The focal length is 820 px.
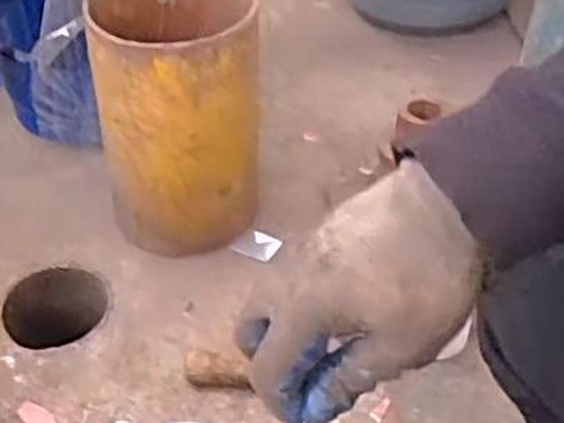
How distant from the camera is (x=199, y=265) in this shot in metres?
1.15

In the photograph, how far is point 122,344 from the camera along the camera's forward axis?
3.388 ft

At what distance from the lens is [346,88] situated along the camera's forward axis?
1.42 meters

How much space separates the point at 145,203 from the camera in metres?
1.08

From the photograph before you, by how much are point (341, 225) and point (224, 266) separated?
2.458 feet

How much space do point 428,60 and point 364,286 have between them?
1150mm

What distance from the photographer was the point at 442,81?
4.575 feet

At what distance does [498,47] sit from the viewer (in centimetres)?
152.2

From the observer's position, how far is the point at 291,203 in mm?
1242

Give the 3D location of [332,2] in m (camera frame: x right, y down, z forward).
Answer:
(0.099, -0.420, 1.679)

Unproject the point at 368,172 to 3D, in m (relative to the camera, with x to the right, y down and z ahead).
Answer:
(0.131, -0.058, 1.268)

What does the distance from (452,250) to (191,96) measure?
648 mm

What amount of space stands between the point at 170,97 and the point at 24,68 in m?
0.37

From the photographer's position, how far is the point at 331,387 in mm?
414

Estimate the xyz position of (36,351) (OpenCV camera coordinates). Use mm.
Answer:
(-317, 182, 1027)

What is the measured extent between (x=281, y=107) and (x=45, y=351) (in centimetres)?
58.9

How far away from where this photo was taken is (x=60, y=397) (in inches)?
38.73
